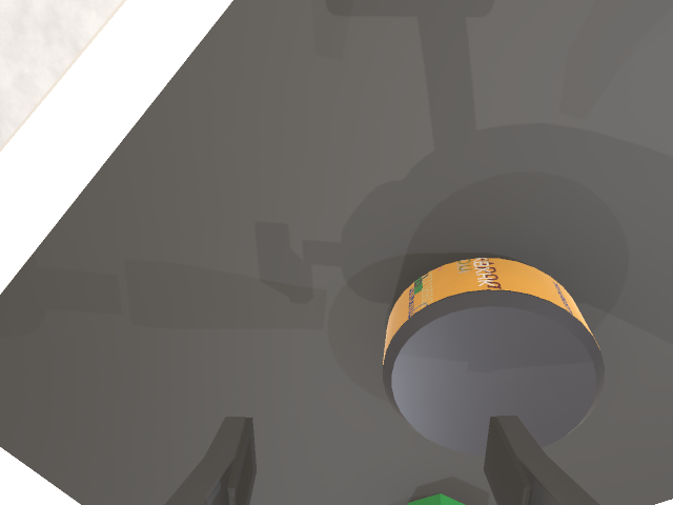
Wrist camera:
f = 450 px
Is pixel (284, 490) in front of the can seen at (489, 354), as seen from the camera?
Answer: no
What distance separates pixel (446, 348) from the camera? I need it in centimeters.
Answer: 17.2
Roughly how far is the can seen at (489, 354) from pixel (150, 13) in the actual scene? I need it in centimeters.
Answer: 18.2
Kindly provide the distance between pixel (508, 300) and pixel (148, 453). I need it in centimeters.
Answer: 25.2
How far is pixel (446, 348) away from pixel (284, 490)? I need it in centimeters.
Answer: 17.7
I want the one farther from the camera, pixel (108, 66) or pixel (148, 453).
Answer: pixel (148, 453)
Pixel (508, 300): less than 10 centimeters from camera?
Answer: no
